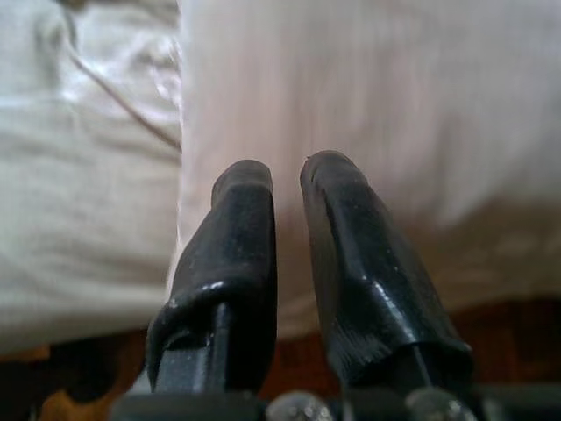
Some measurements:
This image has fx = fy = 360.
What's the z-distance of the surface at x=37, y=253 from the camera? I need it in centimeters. 23.6 centimeters
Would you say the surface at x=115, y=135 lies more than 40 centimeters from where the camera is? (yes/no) no
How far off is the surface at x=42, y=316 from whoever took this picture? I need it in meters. 0.236 meters
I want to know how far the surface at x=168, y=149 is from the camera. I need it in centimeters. 24.0 centimeters
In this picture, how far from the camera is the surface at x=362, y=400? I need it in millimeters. 62 millimeters
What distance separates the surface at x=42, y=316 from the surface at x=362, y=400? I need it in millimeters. 250 millimeters
